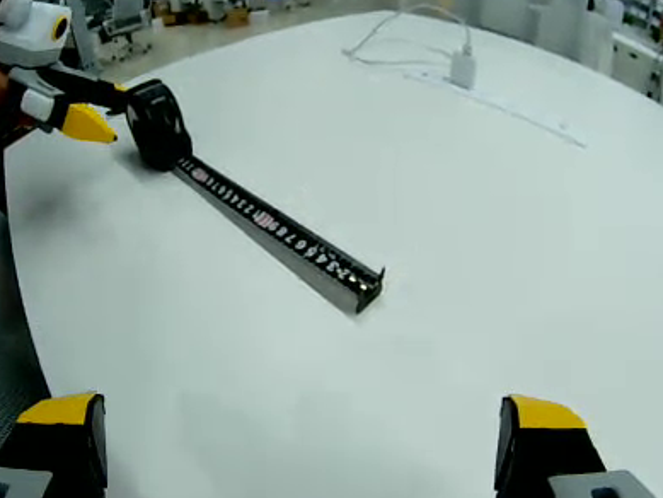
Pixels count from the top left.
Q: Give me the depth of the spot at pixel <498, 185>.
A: approx. 0.313m
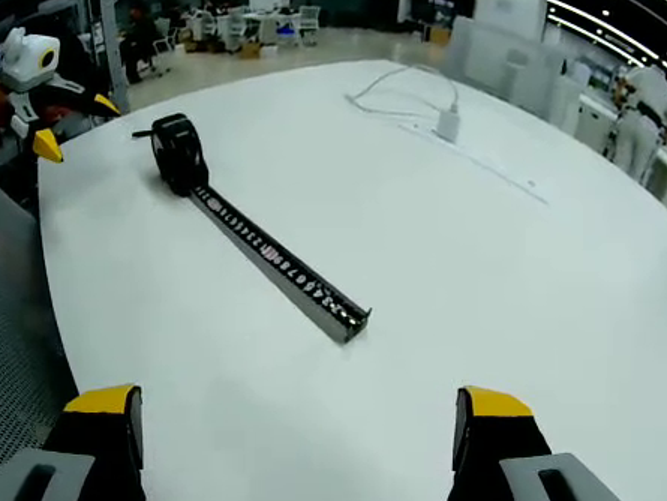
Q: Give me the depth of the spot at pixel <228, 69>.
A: approx. 2.840m
